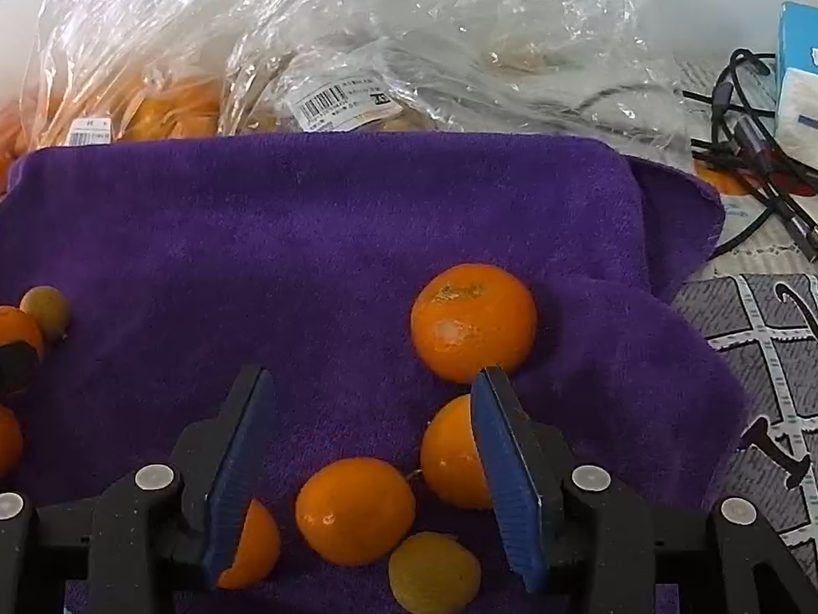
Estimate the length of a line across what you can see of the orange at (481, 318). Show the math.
Real size ≈ 4.1 cm
Edges: (412, 337), (534, 305)
Size in the image = sqrt((534 - 412)^2 + (337 - 305)^2) = 126 px
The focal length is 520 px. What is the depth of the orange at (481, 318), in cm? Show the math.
Depth = focal length * real size / size in the image = 520 * 4.1 / 126 = 16.9 cm
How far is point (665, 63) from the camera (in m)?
0.247
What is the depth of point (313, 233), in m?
0.232
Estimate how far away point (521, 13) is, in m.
0.261
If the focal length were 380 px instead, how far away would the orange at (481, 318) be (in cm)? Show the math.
Depth = focal length * real size / size in the image = 380 * 4.1 / 126 = 12.4 cm
